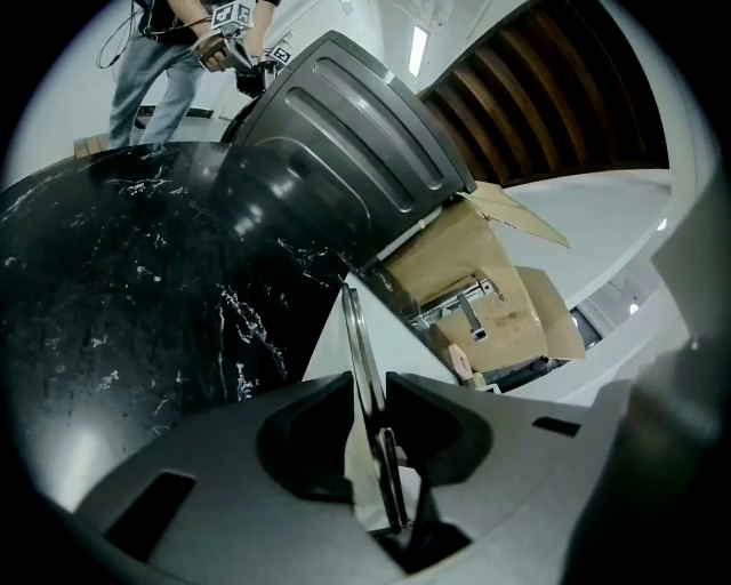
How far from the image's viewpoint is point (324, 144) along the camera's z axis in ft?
1.048

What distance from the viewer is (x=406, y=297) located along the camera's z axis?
384 mm

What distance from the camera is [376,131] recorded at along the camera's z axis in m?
0.300

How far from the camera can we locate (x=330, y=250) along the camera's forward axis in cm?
23.8

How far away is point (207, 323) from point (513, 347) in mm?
666

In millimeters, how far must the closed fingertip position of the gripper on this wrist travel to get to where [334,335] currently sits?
68

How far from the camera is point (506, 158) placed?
3.801 feet

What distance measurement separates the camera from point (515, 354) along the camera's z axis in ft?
1.428

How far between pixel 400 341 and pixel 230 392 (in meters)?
0.259

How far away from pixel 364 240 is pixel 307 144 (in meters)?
0.285

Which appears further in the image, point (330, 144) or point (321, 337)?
point (330, 144)

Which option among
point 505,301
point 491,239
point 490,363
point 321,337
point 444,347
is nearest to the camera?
point 321,337

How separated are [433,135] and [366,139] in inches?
5.97

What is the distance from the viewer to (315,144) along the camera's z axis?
12.52 inches

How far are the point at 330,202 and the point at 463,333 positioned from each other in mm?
509

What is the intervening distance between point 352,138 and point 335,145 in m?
0.042

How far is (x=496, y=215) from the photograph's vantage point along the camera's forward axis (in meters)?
0.318

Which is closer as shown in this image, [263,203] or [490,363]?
[263,203]

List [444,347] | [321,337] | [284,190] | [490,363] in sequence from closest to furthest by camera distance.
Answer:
[321,337] < [284,190] < [444,347] < [490,363]

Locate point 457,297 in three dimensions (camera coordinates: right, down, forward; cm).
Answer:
(19.1, 1.6, 33.7)

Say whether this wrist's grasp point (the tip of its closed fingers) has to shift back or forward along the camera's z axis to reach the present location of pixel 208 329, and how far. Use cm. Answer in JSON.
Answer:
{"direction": "back", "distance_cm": 3.0}

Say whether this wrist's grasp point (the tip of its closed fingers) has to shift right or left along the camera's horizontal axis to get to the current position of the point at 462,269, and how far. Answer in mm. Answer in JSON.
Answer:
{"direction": "right", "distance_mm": 206}

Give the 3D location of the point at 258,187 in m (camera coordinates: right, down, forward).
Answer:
(-0.140, -0.134, 0.184)

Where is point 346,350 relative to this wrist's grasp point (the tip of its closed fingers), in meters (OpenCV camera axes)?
(-0.028, 0.007, 0.058)

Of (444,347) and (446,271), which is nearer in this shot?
(446,271)

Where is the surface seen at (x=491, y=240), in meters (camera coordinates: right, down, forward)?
(0.257, -0.102, 0.301)

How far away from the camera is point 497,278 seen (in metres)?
0.333
